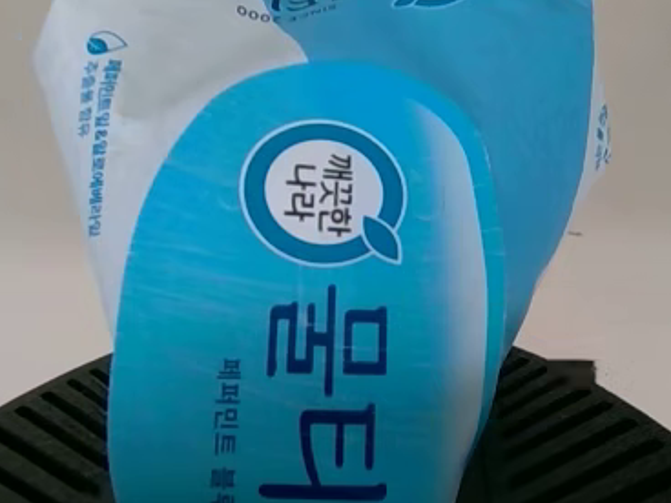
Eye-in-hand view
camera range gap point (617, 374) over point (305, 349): 8.0 inches
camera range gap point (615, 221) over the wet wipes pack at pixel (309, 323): 8.3 inches
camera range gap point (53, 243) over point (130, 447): 8.0 inches
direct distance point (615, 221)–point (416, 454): 9.5 inches
